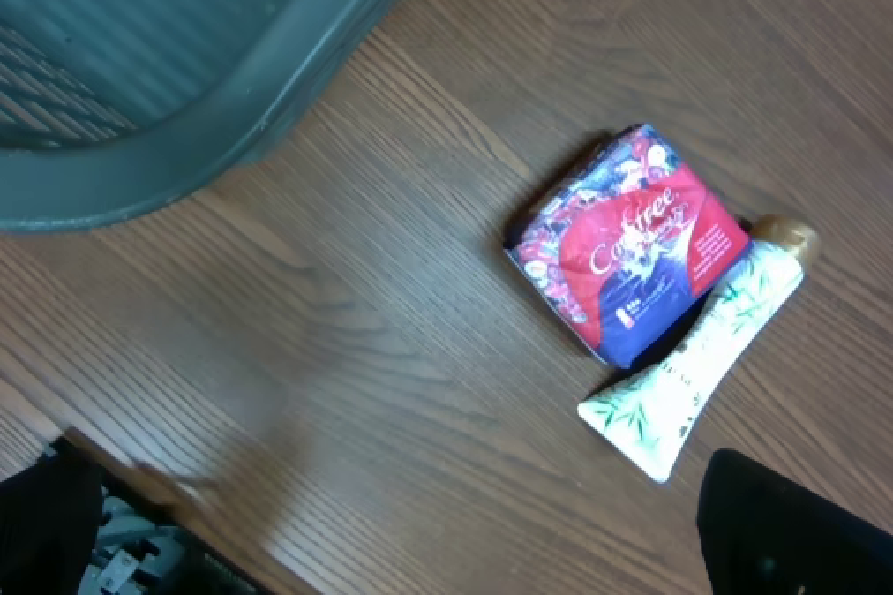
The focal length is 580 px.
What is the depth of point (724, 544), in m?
0.087
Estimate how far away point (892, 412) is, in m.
0.475
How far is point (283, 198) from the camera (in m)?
0.408
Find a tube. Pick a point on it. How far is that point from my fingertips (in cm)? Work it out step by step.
Where the fingertips would meet: at (386, 481), depth ≈ 9.5 cm
Tube: at (645, 412), depth ≈ 40.1 cm
Forward = object depth - fingertip depth = 40.1 - 9.5 = 30.6 cm
Right of the fingertips ≈ 17.9 cm
Down from the fingertips ≈ 6.0 cm
Distance = √(forward² + right² + down²) = √(30.6² + 17.9² + 6.0²) = 36.0 cm
